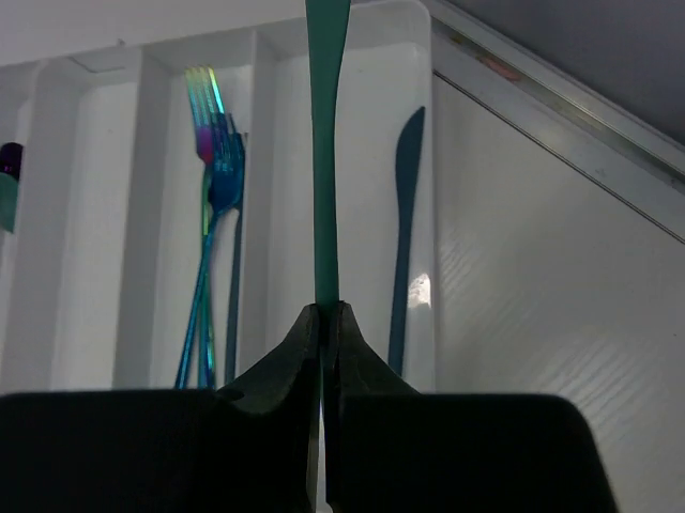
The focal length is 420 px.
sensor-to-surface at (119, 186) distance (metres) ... 0.29
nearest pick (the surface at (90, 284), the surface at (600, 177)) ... surface at (600, 177)
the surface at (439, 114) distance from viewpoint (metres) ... 0.25
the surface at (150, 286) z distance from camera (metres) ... 0.27
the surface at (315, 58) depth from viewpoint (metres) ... 0.14
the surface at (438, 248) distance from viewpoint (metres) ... 0.24
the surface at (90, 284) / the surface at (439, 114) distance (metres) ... 0.26
